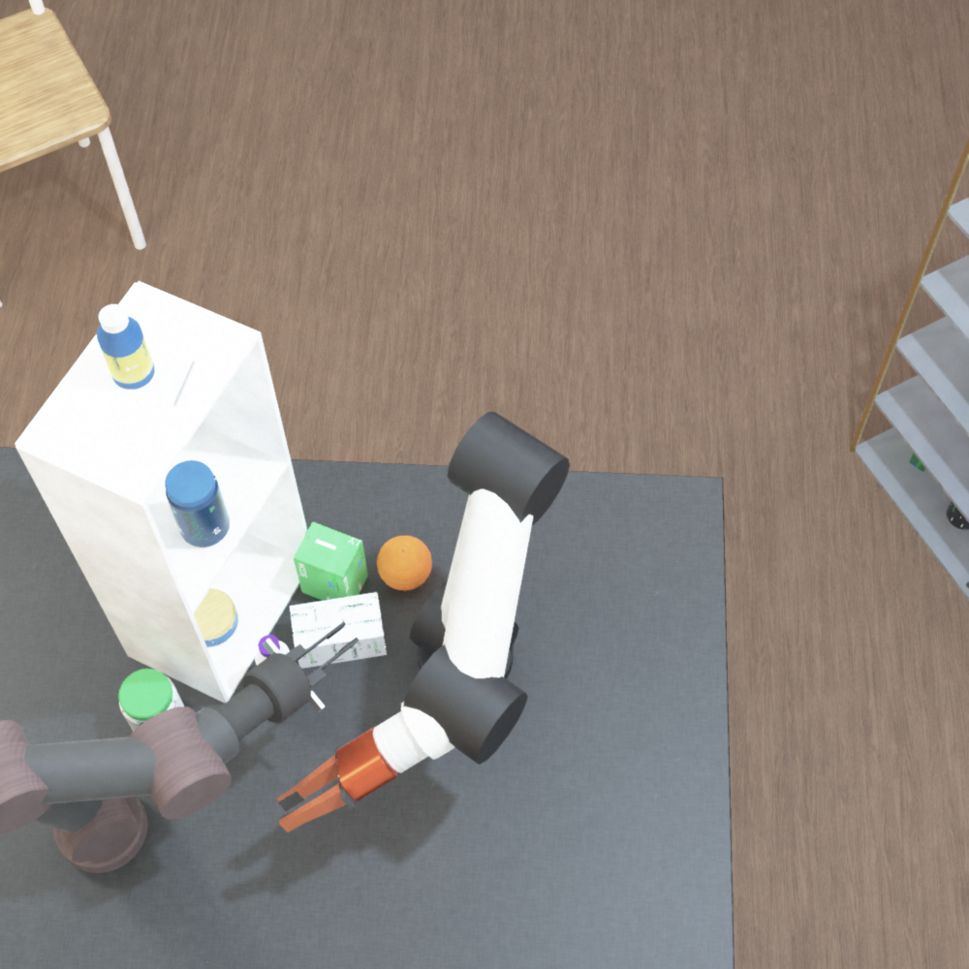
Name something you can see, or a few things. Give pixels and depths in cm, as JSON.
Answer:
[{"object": "can", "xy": [216, 617], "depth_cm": 232.1}, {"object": "bottle", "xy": [124, 349], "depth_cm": 176.7}]

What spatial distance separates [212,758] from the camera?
6.373 ft

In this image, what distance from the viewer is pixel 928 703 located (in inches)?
129.61

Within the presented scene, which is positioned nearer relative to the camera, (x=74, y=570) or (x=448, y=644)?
(x=448, y=644)

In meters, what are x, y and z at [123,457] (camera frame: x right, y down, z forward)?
(-0.414, -0.031, 1.792)

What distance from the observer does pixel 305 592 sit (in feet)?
7.81

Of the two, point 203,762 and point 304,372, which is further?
point 304,372

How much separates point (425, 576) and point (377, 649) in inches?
5.25

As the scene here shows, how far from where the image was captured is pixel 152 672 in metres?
2.21

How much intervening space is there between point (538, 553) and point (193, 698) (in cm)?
56.4

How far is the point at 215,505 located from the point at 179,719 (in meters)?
0.27

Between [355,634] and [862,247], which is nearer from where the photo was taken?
[355,634]

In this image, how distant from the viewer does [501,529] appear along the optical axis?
1956mm

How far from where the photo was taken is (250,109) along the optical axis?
4.12 metres

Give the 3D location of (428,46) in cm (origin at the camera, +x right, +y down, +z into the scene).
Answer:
(-15.1, -118.2, 422.1)

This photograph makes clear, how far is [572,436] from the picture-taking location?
11.875 ft

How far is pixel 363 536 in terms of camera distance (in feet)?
7.98

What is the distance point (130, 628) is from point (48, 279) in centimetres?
188.5
